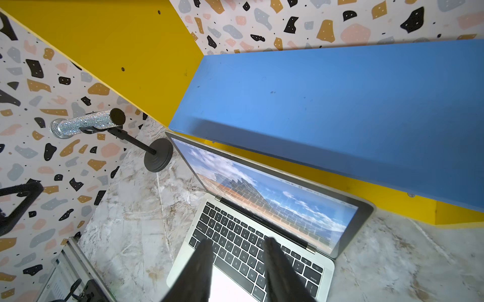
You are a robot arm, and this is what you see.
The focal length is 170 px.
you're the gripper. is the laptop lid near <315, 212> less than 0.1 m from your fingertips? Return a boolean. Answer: false
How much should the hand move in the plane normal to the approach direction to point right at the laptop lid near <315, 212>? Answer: 0.090 m to the right / 0.065 m down
